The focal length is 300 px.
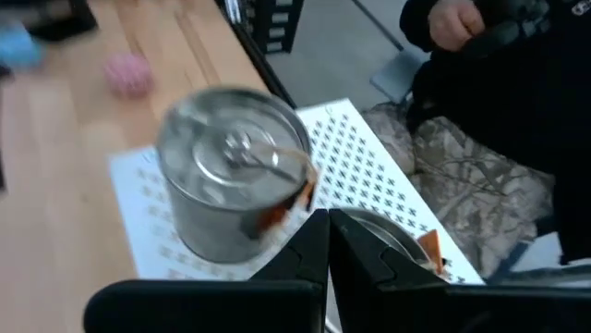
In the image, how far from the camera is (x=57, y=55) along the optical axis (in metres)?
0.450

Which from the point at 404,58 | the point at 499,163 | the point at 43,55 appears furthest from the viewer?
the point at 404,58

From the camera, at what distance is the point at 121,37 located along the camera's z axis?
503 millimetres

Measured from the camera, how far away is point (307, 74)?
1.907m

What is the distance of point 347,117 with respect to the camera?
0.317 meters

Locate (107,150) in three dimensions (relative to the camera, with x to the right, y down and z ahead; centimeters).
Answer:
(-25.2, -2.6, 39.1)

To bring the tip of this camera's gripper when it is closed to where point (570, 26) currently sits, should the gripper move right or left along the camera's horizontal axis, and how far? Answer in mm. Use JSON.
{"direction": "right", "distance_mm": 422}

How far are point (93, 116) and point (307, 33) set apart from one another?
6.559ft

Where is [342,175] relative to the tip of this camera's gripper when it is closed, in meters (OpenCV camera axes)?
(0.030, -0.014, 0.166)

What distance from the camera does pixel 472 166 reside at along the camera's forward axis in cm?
66.7

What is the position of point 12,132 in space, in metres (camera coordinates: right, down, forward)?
(-0.358, -0.046, 0.371)

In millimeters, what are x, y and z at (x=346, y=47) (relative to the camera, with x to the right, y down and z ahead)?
(355, -895, 2187)

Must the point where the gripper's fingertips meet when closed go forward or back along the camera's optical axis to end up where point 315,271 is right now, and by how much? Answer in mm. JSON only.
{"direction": "back", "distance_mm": 48}

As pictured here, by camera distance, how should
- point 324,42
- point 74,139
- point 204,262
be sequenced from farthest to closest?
point 324,42 > point 74,139 > point 204,262

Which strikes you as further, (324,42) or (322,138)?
(324,42)

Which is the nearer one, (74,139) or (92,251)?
(92,251)

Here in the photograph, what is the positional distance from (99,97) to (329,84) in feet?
5.307

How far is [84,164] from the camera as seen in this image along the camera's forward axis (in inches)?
14.74

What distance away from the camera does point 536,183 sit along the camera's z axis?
62.4 cm

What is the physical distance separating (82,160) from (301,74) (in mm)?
1653

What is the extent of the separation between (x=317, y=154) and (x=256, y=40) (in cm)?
63.9

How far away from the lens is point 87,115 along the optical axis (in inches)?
16.15

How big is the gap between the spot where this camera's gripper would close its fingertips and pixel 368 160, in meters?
0.194

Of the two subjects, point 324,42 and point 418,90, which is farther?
point 324,42

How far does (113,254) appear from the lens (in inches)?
13.00

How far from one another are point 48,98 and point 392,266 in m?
0.516

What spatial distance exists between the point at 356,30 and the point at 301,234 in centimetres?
256.9
